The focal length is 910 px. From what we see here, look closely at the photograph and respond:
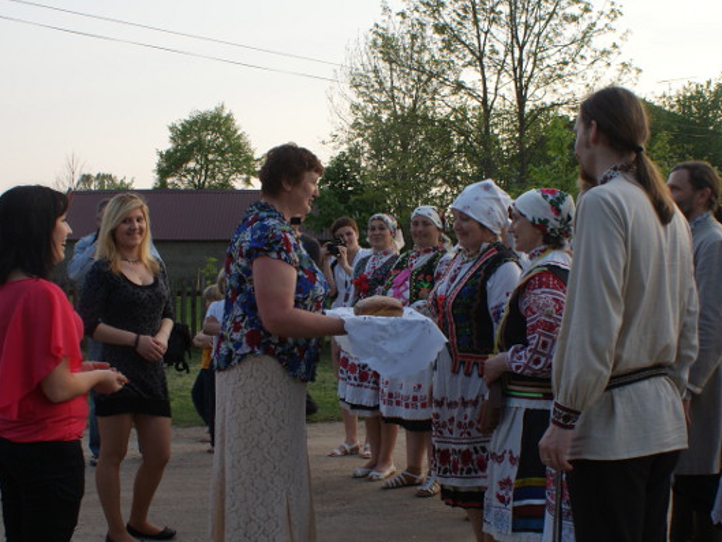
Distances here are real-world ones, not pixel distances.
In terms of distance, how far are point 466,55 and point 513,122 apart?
88.7 inches

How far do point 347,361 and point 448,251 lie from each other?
1.43 m

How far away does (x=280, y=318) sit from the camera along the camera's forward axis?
3906mm

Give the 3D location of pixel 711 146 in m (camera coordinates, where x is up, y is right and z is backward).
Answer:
(7.38, 20.83, -53.89)

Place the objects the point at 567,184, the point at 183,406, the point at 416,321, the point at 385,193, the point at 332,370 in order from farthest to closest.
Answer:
the point at 385,193
the point at 567,184
the point at 332,370
the point at 183,406
the point at 416,321

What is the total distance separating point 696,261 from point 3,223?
306 cm

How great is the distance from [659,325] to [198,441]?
6.53 m

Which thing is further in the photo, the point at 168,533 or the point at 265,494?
the point at 168,533

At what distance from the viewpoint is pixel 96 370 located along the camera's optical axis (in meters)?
3.47

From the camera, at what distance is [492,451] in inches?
173

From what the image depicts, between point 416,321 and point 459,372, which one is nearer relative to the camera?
point 416,321

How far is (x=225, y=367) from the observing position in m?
4.14

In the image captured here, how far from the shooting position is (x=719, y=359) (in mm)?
4209

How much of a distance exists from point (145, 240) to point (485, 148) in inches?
806

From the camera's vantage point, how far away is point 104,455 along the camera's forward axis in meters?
5.12

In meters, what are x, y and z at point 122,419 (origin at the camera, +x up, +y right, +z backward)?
(-0.84, -1.35, -5.12)

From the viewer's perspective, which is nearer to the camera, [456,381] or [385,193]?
[456,381]

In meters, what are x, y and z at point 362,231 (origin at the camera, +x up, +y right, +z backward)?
(0.99, 0.03, -22.71)

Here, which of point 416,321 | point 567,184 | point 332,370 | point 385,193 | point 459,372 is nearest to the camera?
point 416,321

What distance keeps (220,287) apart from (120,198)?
8.30 ft

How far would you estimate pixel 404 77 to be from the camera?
2573 centimetres

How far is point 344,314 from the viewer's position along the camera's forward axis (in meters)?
4.22

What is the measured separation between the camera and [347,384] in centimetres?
750
